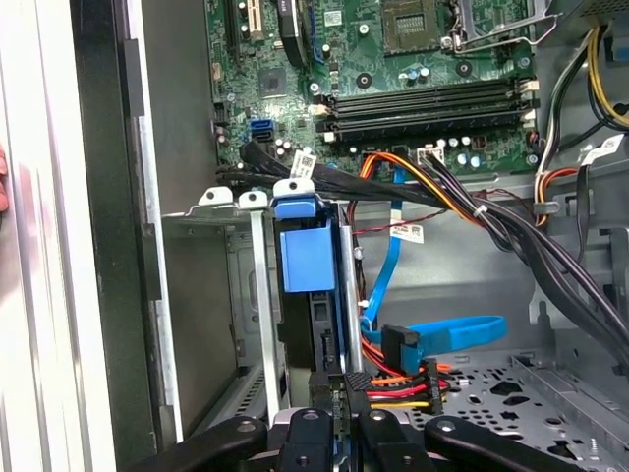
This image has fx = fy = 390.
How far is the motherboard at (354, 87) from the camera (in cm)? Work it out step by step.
Physical size ≈ 24.0 cm
Opposite edges: (212, 87), (535, 87)
Size in the image = 535 - 212 = 323 px
Distance = focal length × physical size / size in the image = 390 × 24.0 / 323 = 29.0 cm
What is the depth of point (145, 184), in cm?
16.1
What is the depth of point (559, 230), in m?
0.253
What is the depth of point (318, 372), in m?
0.159
